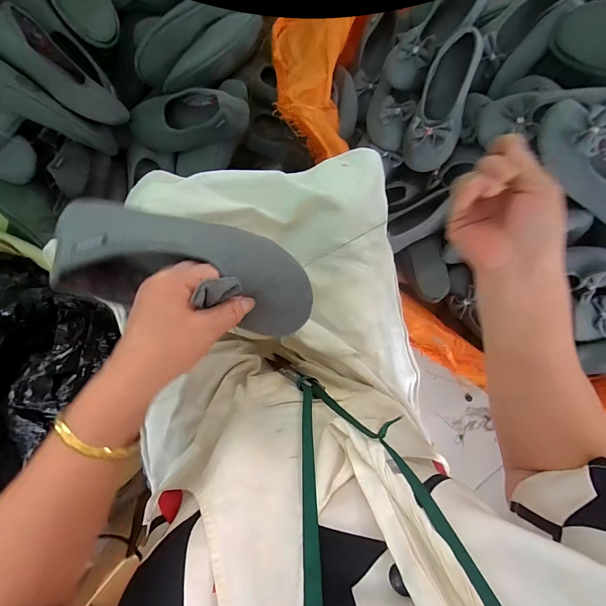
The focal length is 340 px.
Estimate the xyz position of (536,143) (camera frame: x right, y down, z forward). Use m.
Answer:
(0.380, -0.260, 0.552)

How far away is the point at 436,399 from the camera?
97.2cm

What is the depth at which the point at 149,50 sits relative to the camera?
2.052 feet

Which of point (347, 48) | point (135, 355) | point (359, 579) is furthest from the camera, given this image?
point (347, 48)

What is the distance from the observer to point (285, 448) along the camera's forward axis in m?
0.28

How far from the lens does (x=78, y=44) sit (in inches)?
24.79

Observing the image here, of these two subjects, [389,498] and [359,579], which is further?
[389,498]

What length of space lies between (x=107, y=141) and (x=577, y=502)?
34.77 inches

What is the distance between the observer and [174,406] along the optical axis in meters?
0.39

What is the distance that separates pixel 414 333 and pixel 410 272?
153mm

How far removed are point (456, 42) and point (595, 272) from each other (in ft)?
1.58

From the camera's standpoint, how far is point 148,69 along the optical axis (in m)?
0.64

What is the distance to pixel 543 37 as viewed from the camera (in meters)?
0.65

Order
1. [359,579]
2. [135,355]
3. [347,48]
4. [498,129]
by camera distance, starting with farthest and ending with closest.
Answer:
[347,48] > [498,129] > [135,355] > [359,579]

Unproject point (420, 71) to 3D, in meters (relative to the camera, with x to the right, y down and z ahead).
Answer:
(0.222, -0.440, 0.646)

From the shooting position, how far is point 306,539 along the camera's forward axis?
0.660 feet

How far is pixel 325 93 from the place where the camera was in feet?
2.17

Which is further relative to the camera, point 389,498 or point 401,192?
point 401,192

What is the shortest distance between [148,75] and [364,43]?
0.45 meters

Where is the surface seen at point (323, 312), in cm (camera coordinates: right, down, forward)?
(2.6, 1.1, 41.7)

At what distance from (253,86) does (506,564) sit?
81.8 cm

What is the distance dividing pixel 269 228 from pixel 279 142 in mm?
398

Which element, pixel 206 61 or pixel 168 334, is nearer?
pixel 168 334
